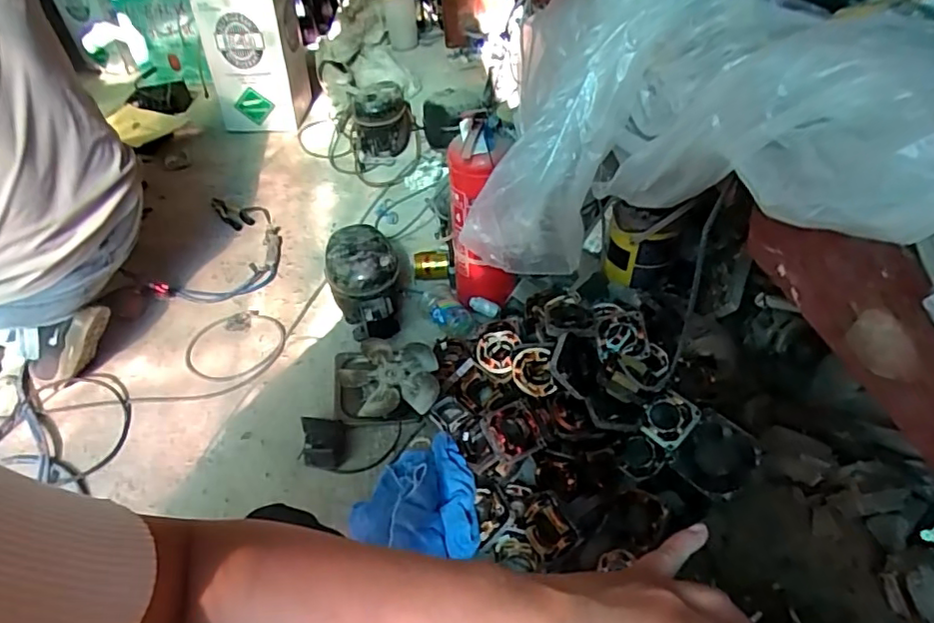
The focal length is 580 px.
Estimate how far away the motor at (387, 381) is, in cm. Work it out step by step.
Edges: (334, 381), (439, 381)
Real size: about 19.4 cm
Apparent size = 439 - 334 = 105 px
Distance from the camera = focal length * real size / apparent size = 580 * 19.4 / 105 = 107.2 cm
